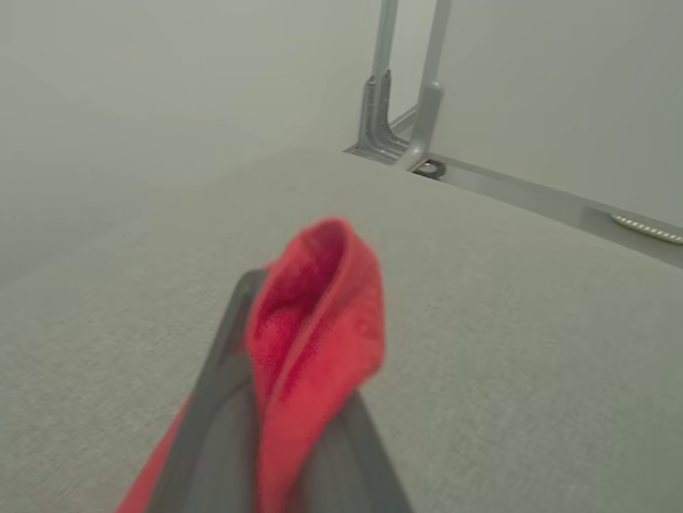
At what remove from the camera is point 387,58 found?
1.228 meters

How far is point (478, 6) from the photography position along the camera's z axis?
1.048 metres

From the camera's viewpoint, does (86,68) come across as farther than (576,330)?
Yes

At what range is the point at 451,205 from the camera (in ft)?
1.701

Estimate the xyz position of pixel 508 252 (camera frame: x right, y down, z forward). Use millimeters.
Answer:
(138, -3, 454)

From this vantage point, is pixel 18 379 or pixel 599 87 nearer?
pixel 18 379

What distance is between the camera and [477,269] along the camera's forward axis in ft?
1.398

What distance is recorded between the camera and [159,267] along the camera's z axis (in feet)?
1.269

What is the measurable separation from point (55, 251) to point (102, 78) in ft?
0.798

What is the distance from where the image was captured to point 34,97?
579 mm

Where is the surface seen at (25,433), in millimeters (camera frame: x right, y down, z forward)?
(-163, 92, 257)

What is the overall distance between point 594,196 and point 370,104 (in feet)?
1.705

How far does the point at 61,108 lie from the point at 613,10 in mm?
912

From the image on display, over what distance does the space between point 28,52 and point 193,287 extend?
15.69 inches

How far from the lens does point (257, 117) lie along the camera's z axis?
94.1 centimetres

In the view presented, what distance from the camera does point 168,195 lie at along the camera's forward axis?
835mm

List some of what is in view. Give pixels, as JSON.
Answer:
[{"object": "red garment", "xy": [317, 321]}]

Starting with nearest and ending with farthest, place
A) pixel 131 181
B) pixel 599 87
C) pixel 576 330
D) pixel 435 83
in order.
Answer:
1. pixel 576 330
2. pixel 131 181
3. pixel 599 87
4. pixel 435 83
